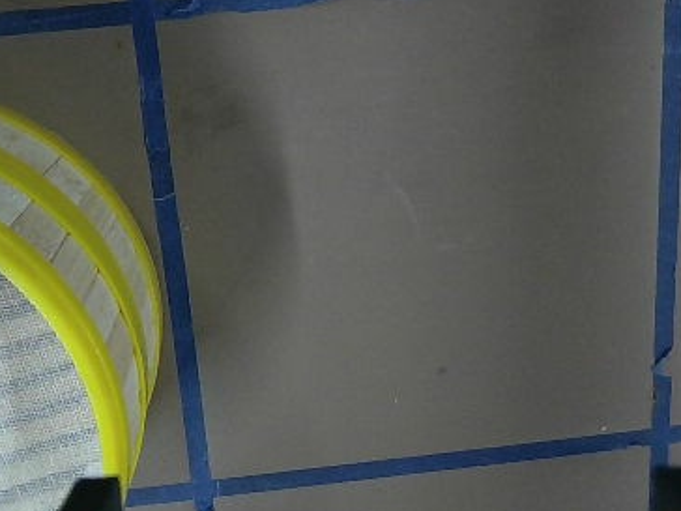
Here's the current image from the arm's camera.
At what distance from the camera does the spot at (464, 135) appear? Tell me briefly.

Close to 39.6 centimetres.

At what distance from the camera does the spot at (365, 40) appear? Tell me briefly.

Close to 37.7 centimetres.

At what distance from the camera does the spot at (485, 401) appear? Tell me briefly.

Close to 44.6 centimetres.

